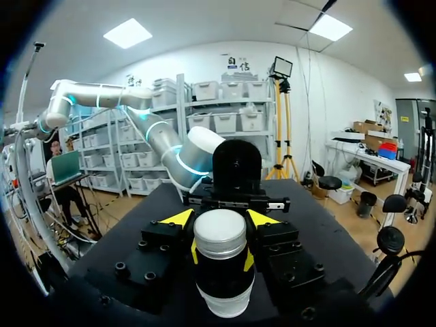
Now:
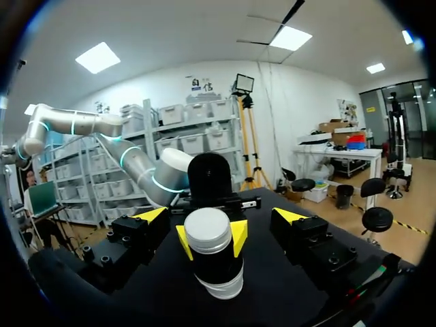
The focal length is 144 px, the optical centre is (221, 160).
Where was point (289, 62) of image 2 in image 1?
[328, 52]
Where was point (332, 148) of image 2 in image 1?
[363, 150]
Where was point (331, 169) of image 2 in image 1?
[359, 172]
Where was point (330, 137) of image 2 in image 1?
[363, 139]
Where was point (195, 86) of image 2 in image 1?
[231, 65]
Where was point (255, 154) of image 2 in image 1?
[287, 142]
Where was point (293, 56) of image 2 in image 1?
[333, 46]
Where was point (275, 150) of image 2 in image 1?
[307, 140]
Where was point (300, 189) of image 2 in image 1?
[326, 187]
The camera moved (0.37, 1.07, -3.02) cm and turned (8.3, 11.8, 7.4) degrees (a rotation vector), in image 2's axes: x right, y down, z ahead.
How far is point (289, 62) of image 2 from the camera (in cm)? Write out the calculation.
In image 1: (328, 52)
Lens distortion: too large to triangulate
Estimated depth ~ 221.8 cm
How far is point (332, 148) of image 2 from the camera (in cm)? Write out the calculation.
In image 1: (363, 150)
Lens distortion: too large to triangulate
Estimated depth ~ 154.1 cm
